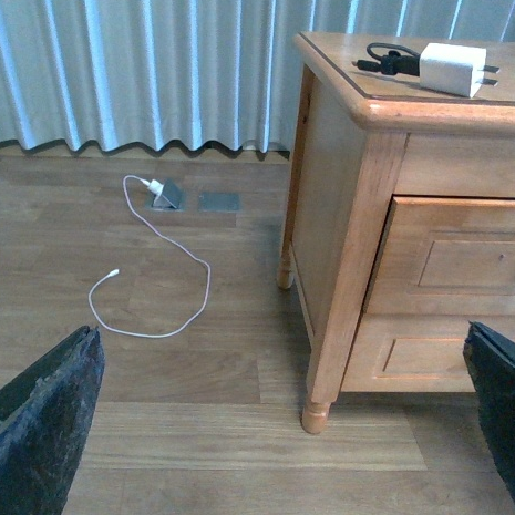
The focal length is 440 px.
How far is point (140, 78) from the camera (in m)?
1.46
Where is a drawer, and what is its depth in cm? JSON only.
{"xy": [459, 257], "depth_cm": 47.5}
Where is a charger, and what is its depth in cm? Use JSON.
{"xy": [451, 69], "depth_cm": 36.7}
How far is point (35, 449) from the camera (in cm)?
7.6
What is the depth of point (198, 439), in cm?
67.0
